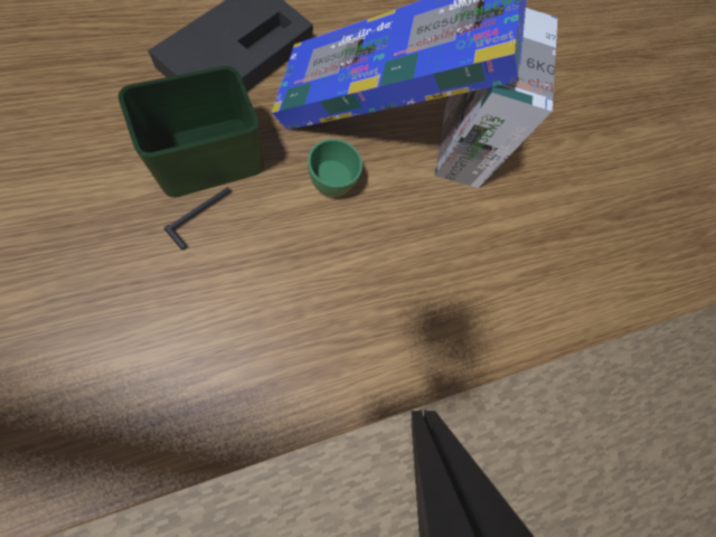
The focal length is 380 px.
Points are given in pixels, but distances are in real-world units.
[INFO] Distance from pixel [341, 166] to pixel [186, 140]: 0.142 meters
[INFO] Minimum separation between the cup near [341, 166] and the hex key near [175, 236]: 0.071 meters
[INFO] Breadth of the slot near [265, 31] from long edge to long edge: 0.018 meters
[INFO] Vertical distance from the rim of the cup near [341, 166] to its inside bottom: 0.025 meters
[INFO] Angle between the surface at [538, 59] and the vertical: 90°
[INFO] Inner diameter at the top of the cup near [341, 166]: 0.043 meters
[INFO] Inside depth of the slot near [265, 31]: 0.016 meters
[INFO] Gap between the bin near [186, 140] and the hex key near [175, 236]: 0.005 meters
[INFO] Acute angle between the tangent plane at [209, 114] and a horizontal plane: 90°
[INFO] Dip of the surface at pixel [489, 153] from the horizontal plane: 90°
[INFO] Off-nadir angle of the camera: 19°
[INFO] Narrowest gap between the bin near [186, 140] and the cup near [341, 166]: 0.040 meters
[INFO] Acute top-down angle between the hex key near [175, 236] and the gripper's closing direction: 42°
